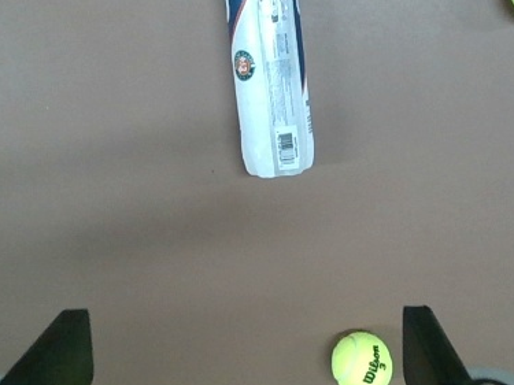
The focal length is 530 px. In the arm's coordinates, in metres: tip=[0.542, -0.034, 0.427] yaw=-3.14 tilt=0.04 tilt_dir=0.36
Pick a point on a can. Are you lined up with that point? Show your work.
Can: at (262, 11)
Where the gripper would land: (282, 135)
Gap right in the picture ≈ -0.018 m
Gap up in the picture ≈ 0.119 m
Picture right, in the arm's axes = (cos(yaw), sin(yaw)) = (cos(-3.14), sin(-3.14)) = (-1.000, -0.002)
Picture up, in the arm's axes = (-sin(yaw), cos(yaw)) = (0.002, -1.000)
Move = gap right * picture right + gap up * picture up = -0.018 * (-1.000, -0.002) + 0.119 * (0.002, -1.000) = (0.018, -0.119) m
New position = tip + move = (0.542, -0.034) + (0.018, -0.119) = (0.560, -0.153) m
Length of the move = sqrt(0.018^2 + (-0.119)^2) = 0.120 m
Lined up (within 0.02 m)? 0.120 >= 0.02, so no
